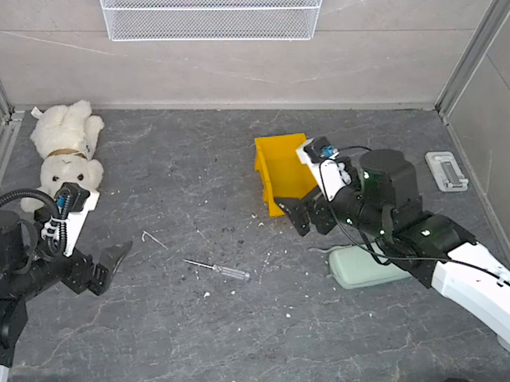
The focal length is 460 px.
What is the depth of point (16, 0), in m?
1.024
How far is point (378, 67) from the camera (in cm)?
118.0
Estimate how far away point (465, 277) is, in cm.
52.2
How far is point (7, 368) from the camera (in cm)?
48.7
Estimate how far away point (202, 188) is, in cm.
107.1
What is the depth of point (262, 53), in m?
1.144
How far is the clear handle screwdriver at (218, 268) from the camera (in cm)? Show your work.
Actual size ≈ 13.4 cm
Opposite edges: (186, 258), (249, 277)
Size in the image = √((249 - 186)² + (277 - 258)²) = 66 px
Depth = focal length × actual size / size in the image = 460 × 13.4 / 66 = 93.4 cm
